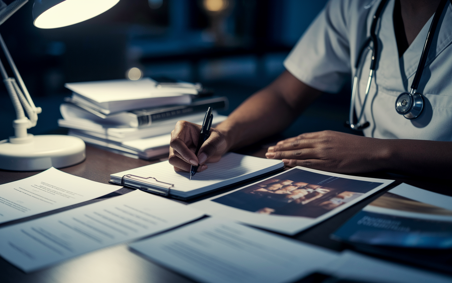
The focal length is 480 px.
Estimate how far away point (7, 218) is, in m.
0.645
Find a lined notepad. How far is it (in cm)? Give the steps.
Position in the image: (203, 178)
Opposite edges: (111, 181), (283, 166)
Span in the image = √((283 - 111)² + (181 - 166)²) = 173 px
Physical span ≈ 28.3 cm
Distance = focal length × physical span / span in the image = 480 × 28.3 / 173 = 78.5 cm
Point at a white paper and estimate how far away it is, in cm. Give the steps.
Position in the image: (287, 220)
Opposite edges: (191, 206), (392, 180)
Span in the image = √((392 - 191)² + (206 - 180)²) = 203 px
Physical span ≈ 26.9 cm
Distance = focal length × physical span / span in the image = 480 × 26.9 / 203 = 63.6 cm
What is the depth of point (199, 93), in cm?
110.8
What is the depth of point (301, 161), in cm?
82.9
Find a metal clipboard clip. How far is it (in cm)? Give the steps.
Position in the image: (149, 180)
Opposite edges: (120, 178), (170, 189)
Span in the image = √((170 - 120)² + (189 - 178)²) = 51 px
Physical span ≈ 7.7 cm
Distance = focal length × physical span / span in the image = 480 × 7.7 / 51 = 72.5 cm
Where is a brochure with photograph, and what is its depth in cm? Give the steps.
Position in the image: (291, 198)
Opposite edges: (194, 206), (392, 180)
Span in the image = √((392 - 194)² + (206 - 180)²) = 200 px
Physical span ≈ 28.5 cm
Distance = focal length × physical span / span in the image = 480 × 28.5 / 200 = 68.4 cm
